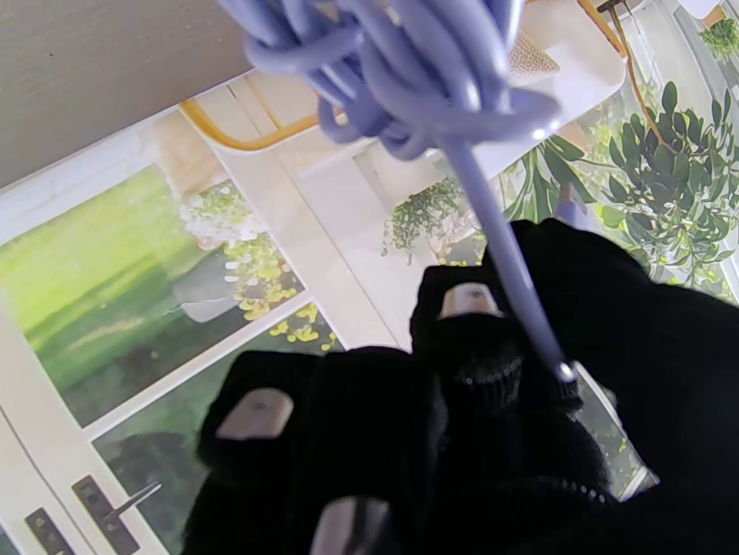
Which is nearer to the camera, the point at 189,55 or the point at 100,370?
the point at 189,55

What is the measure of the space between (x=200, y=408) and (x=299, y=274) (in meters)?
0.146

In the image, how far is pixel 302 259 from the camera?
1.360 feet

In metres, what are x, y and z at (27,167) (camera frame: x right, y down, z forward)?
(-0.279, -0.090, 0.375)

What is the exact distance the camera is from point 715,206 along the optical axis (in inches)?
21.91

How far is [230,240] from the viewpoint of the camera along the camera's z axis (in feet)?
1.334

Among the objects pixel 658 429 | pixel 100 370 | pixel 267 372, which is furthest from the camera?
pixel 100 370

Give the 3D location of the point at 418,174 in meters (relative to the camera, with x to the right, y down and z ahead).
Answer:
(0.053, -0.109, 0.439)

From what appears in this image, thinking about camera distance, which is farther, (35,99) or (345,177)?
(345,177)

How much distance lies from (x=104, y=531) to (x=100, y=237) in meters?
0.245

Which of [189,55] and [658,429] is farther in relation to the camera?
[189,55]

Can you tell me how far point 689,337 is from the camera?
5.8 cm

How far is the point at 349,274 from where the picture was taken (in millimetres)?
422

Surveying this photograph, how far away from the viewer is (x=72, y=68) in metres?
0.291

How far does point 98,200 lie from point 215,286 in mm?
127

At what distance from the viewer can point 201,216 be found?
1.336 ft

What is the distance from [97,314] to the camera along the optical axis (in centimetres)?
39.0

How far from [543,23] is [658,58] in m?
0.194

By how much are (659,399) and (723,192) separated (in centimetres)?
70.7

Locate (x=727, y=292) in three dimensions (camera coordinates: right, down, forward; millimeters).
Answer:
(546, 23, 579)

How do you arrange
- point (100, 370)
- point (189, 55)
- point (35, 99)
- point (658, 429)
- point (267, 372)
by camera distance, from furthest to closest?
point (100, 370), point (189, 55), point (35, 99), point (267, 372), point (658, 429)

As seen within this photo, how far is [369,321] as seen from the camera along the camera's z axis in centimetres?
42.4

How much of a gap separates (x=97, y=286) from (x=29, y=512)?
0.186 meters
